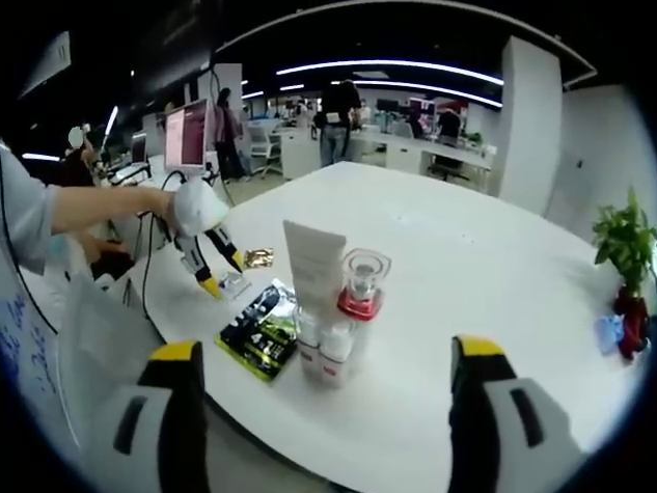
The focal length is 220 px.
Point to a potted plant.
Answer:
(625, 246)

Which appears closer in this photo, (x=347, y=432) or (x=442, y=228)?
(x=347, y=432)

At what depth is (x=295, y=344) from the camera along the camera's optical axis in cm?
27.7

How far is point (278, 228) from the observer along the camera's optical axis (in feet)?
1.789

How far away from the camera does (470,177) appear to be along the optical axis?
7.918ft

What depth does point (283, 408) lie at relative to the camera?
201 mm

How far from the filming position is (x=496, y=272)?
1.280 ft

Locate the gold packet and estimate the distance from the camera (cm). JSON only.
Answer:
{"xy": [258, 255], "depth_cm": 45.0}

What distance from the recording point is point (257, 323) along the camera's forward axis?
0.304m

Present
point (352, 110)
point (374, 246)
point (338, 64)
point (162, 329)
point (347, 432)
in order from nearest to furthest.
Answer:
point (347, 432), point (162, 329), point (374, 246), point (352, 110), point (338, 64)

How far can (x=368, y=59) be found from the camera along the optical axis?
10.680ft

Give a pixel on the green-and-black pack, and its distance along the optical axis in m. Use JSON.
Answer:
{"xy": [258, 331], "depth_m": 0.291}

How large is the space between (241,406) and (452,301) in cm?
36.5

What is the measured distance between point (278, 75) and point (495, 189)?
501.6 centimetres

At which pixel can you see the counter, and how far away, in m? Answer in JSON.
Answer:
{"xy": [495, 267], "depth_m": 0.407}

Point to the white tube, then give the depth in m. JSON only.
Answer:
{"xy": [315, 269], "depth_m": 0.190}

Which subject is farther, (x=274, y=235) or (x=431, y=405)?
(x=274, y=235)

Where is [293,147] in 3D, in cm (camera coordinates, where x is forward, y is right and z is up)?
(279.6, -48.9, 136.9)

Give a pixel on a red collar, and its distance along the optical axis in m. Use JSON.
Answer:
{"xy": [362, 294], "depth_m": 0.180}

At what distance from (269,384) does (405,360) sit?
180 mm

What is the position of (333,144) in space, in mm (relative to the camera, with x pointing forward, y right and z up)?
(2346, 61, 1179)

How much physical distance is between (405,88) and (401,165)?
3.182 metres

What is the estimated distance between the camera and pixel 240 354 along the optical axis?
25.8 cm
